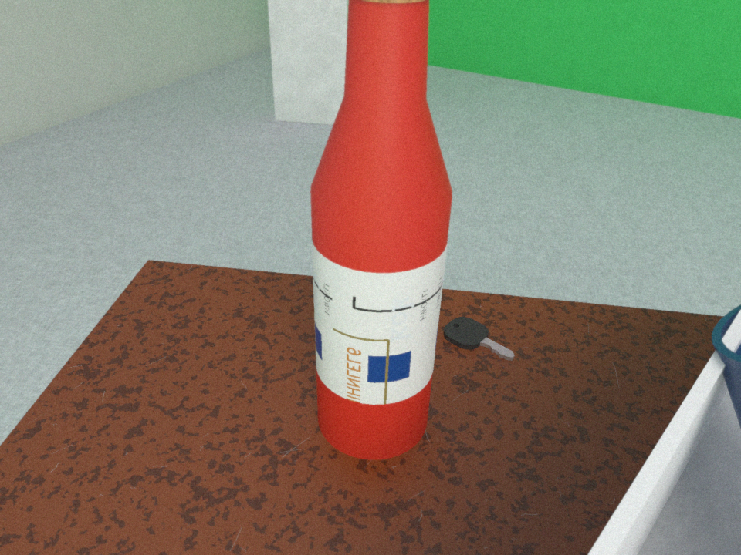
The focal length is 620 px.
camera to the spot at (x=448, y=261) distance pls
[mm] A rough figure will do. Number only. 1932
i need the depth for the spot at (x=27, y=382)
[mm] A rough figure will do. Number only. 1455
Depth estimate for the key at (x=473, y=337), please. [mm] A rough figure will do. Number only. 393
What is the Euclidean distance between the spot at (x=49, y=27) and the key at (x=473, y=337) in mm? A rough figure will do. Number only. 2853
